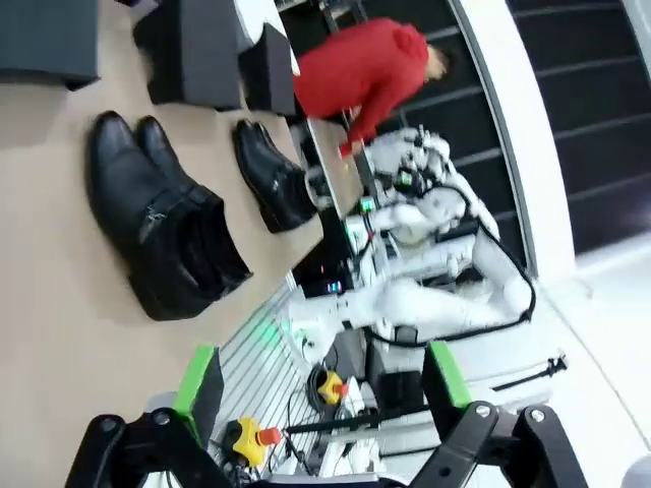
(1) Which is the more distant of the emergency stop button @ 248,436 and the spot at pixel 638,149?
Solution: The spot at pixel 638,149
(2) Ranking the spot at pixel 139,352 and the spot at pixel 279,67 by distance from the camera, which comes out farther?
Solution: The spot at pixel 279,67
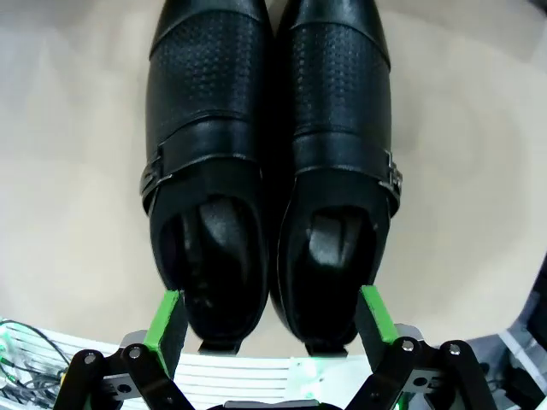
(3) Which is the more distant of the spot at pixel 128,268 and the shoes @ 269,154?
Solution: The spot at pixel 128,268
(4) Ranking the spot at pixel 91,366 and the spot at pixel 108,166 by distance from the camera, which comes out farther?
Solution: The spot at pixel 108,166
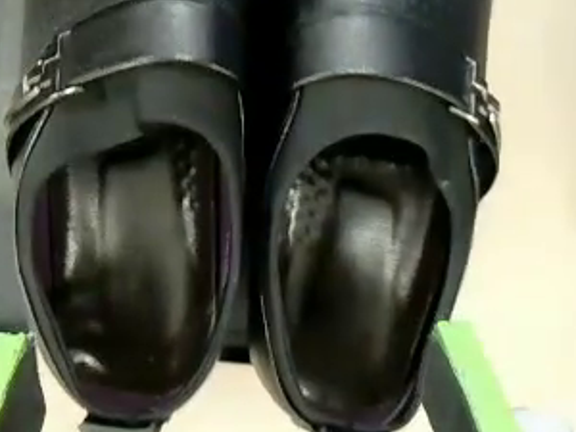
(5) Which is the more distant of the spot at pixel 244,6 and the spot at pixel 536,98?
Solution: The spot at pixel 536,98
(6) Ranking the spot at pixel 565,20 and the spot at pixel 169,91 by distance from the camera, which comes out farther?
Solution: The spot at pixel 565,20
